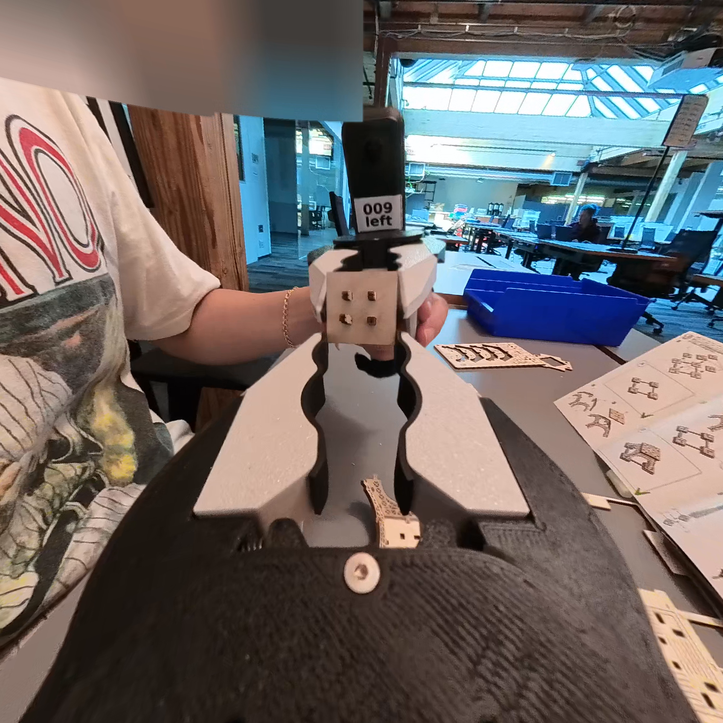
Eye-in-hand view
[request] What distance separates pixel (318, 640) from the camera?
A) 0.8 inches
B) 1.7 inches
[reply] B) 1.7 inches
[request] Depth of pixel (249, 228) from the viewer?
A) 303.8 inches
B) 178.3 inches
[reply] B) 178.3 inches
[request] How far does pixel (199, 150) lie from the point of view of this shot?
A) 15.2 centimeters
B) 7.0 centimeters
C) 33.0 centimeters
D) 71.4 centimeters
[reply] D) 71.4 centimeters
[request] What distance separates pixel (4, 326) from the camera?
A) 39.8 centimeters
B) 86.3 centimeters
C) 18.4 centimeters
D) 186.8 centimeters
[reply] C) 18.4 centimeters
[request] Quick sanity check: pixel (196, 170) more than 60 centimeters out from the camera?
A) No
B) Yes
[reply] B) Yes
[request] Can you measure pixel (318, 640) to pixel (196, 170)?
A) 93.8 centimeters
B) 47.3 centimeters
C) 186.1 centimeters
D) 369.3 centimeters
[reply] A) 93.8 centimeters
